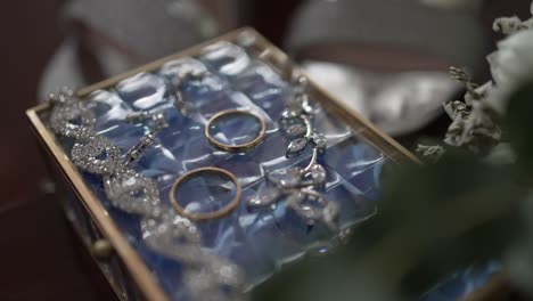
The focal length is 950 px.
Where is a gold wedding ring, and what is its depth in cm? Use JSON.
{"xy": [205, 214], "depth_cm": 27.8}
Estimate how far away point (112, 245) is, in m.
0.270
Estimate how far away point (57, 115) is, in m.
0.313
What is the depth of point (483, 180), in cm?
21.7
